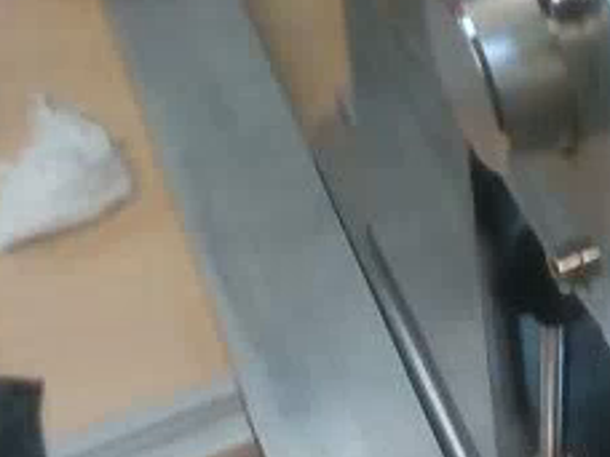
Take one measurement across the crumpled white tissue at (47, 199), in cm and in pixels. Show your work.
True size ≈ 5.7 cm
Opposite edges: (18, 248), (97, 121)
Apparent size = √((97 - 18)² + (248 - 121)²) = 150 px
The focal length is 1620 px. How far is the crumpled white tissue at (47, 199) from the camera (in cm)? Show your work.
Distance = focal length · true size / apparent size = 1620 · 5.7 / 150 = 61.6 cm
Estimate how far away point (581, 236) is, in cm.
30.7
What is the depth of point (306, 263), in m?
0.553
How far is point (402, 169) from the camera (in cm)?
46.6
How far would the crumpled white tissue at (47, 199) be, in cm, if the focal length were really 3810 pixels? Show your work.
Distance = focal length · true size / apparent size = 3810 · 5.7 / 150 = 144.8 cm
